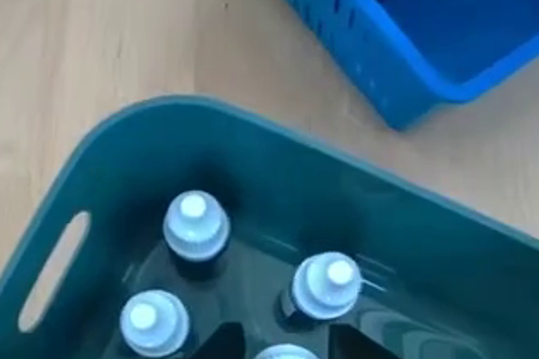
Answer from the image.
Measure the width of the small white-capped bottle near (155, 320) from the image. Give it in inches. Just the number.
0.7
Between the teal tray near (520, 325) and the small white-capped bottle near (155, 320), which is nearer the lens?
small white-capped bottle
